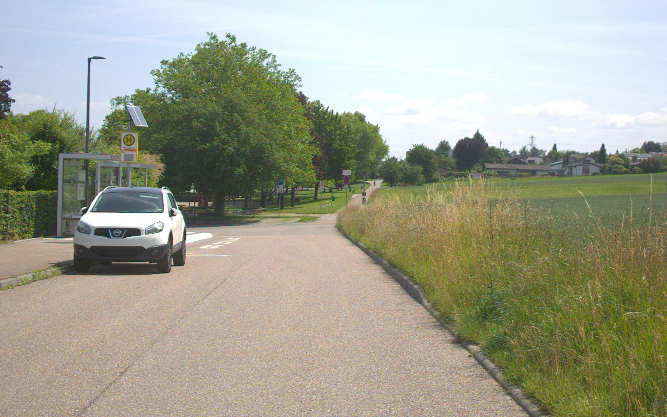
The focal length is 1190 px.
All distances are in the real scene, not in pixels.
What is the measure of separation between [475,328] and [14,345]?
441 cm

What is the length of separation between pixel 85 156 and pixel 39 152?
1377mm

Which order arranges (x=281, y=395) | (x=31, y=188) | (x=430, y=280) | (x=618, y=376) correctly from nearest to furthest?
(x=618, y=376), (x=281, y=395), (x=430, y=280), (x=31, y=188)

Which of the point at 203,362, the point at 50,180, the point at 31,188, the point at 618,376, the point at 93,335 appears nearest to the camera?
the point at 618,376

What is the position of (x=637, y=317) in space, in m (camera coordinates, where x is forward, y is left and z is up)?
(8.28, -2.13, -0.78)

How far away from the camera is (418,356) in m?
10.8

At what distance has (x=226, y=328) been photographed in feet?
42.5

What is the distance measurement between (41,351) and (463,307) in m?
4.53

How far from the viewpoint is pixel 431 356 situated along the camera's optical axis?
1083 centimetres

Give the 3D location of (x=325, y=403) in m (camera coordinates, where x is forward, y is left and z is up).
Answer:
(8.48, 0.04, -1.41)

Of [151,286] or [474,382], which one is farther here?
[151,286]

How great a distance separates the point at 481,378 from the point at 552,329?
33.4 inches

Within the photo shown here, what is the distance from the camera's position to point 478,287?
12.9 meters

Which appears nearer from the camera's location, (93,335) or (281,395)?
(281,395)

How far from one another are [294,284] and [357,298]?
2623 mm

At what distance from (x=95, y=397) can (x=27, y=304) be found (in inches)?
278

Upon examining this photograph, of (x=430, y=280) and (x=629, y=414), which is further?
(x=430, y=280)

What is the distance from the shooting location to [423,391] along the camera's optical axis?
9.07 m

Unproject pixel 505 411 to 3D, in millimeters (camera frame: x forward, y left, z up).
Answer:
(8195, -1199, -1417)

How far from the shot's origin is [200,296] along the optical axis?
54.9 ft

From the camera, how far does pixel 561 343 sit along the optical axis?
28.7 ft

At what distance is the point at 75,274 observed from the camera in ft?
70.0

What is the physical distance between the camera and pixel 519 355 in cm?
957
